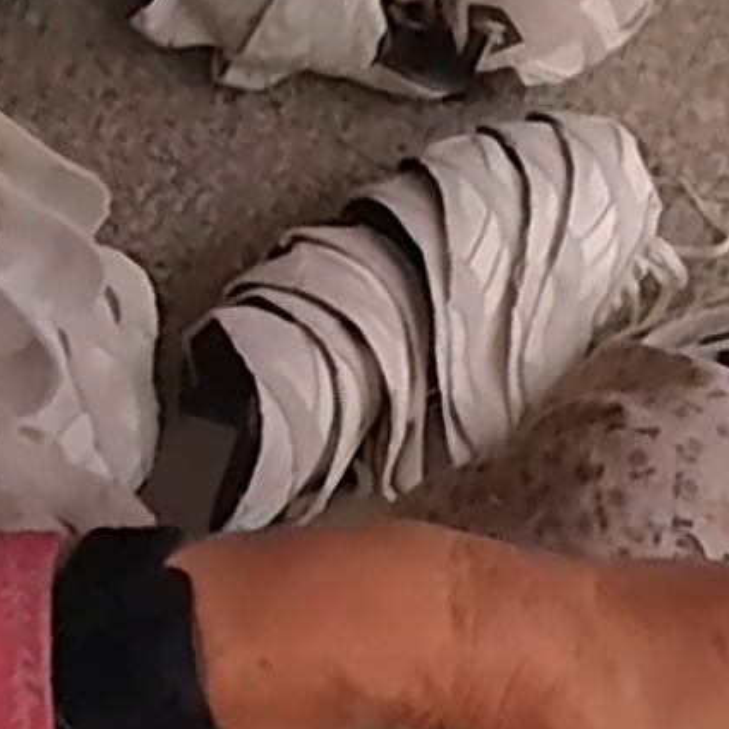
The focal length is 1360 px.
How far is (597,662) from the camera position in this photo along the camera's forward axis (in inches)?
11.05

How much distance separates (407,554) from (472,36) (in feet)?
2.382

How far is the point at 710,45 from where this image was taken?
104.3 cm

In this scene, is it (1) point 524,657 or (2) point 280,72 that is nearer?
(1) point 524,657

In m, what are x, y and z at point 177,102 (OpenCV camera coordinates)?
(-0.143, -0.201, 1.041)

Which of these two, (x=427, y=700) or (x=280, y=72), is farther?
(x=280, y=72)

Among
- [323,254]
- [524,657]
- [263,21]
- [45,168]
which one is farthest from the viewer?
[263,21]

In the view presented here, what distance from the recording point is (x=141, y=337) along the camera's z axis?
78.5 cm

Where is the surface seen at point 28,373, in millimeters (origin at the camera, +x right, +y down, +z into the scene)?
(-170, 4, 693)

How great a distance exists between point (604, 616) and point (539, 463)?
10.0 centimetres

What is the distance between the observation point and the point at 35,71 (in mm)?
1061

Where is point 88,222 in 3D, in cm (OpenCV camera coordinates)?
(-15.2, -7.9, 75.2)

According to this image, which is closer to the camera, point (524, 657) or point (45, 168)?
point (524, 657)

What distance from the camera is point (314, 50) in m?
0.967

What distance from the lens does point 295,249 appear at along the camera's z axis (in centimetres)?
82.4

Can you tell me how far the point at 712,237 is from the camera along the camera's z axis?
956mm

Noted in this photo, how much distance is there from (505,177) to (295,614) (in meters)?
0.598

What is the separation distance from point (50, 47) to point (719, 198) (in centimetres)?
53.2

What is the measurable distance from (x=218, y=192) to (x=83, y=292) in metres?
0.309

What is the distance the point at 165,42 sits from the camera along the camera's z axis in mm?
1029

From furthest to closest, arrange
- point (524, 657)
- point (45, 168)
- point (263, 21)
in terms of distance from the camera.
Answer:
point (263, 21) → point (45, 168) → point (524, 657)

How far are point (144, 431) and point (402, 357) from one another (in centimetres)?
16.1

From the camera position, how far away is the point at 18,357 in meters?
0.690
